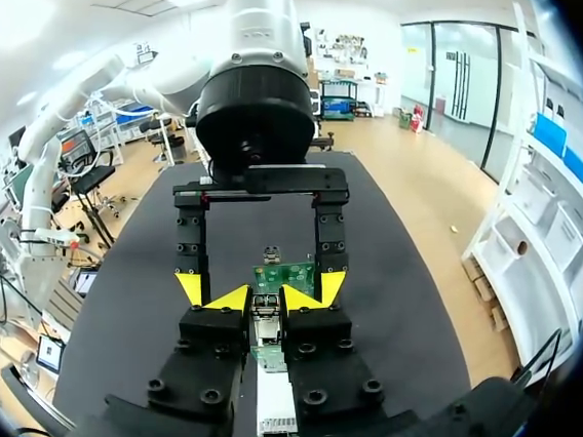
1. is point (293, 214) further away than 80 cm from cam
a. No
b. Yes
a. No
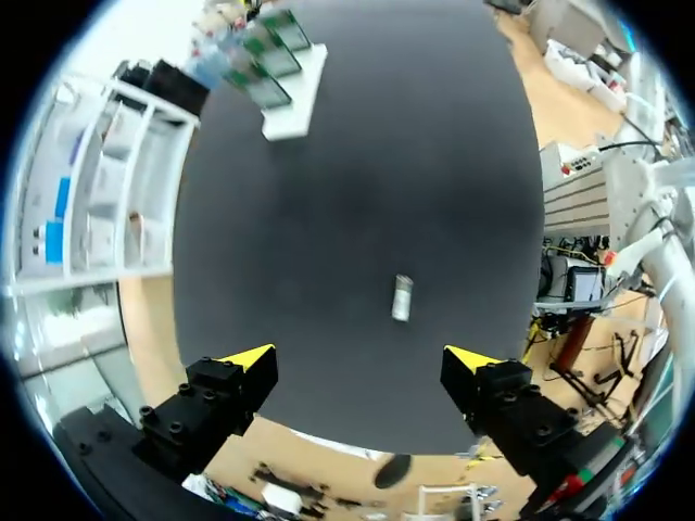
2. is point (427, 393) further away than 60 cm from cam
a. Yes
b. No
b. No
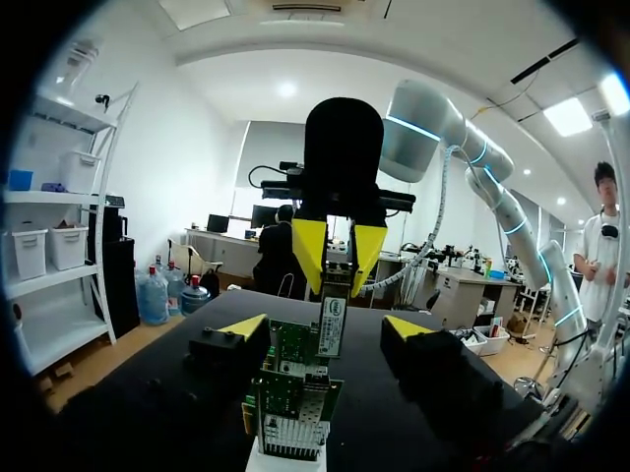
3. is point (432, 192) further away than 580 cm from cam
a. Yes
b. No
b. No
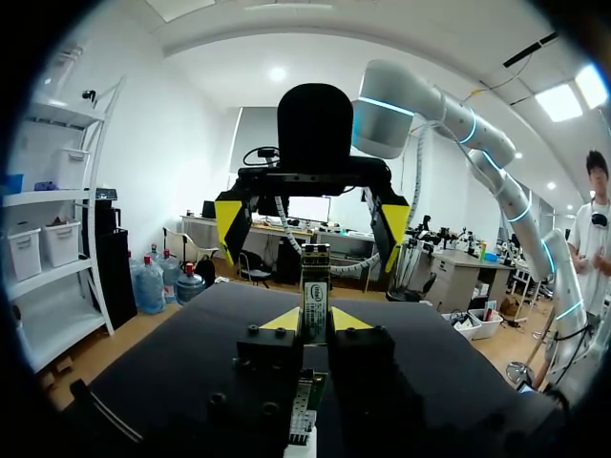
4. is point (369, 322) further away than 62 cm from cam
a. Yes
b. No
b. No
